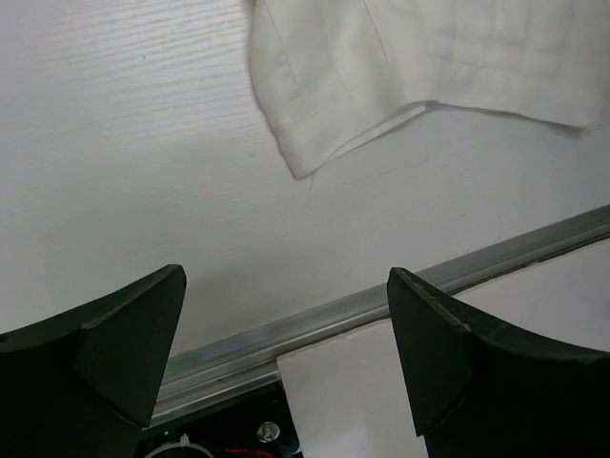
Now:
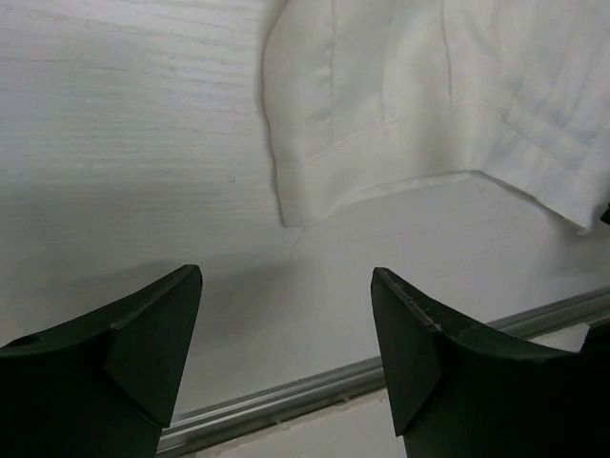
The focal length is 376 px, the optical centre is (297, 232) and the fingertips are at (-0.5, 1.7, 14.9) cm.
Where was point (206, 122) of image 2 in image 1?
[227, 123]
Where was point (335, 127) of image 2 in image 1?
[306, 102]
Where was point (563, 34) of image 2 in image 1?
out of view
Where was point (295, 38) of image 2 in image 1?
[261, 56]
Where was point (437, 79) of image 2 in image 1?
[373, 48]
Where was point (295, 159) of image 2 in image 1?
[284, 130]
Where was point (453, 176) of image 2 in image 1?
[410, 112]
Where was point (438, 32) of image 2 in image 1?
[366, 17]
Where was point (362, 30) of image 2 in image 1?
[302, 35]
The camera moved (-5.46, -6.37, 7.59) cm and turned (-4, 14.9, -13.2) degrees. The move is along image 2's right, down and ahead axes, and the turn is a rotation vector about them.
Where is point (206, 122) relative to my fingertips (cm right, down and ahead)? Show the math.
Match in image 1: (227, 123)
Lens distortion: small
Without the rotation = (227, 123) rotated by (4, -14.9, 13.2) degrees = (150, 57)
Parallax in y = 57 - 122 = -65 px
Pixels from centre = 57 - 232 = -175 px
Depth = (focal length * move down - pixels from centre * move ahead) / parallax = (376 * (-6.37) - (-175) * 7.59) / (-65) = (-2395.12 - (-1328.25)) / (-65) = -1066.87 / (-65) = 16.4 cm
Right of the camera = (x - centre x) * depth / focal length = (206 - 297) * 16.4 / 376 = -4.0 cm
Down from the camera = (y - centre y) * depth / focal length = (122 - 232) * 16.4 / 376 = -4.8 cm
From the fingertips = (right, down, depth) - fingertips = (-4.0, -4.8, 16.4) - (-0.5, 1.7, 14.9) = (-3.5, -6.5, 1.5) cm
Between the fingers? no
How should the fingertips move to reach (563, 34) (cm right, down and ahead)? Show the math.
Match in image 1: out of view, so can't triangulate
Depth by eye: about 22.2 cm
Right of the camera: about 15.9 cm
Down from the camera: about -11.8 cm
From the fingertips = (right, down, depth) - fingertips = (15.9, -11.8, 22.2) - (-0.5, 1.7, 14.9) = (16.4, -13.5, 7.3) cm
Between the fingers? no
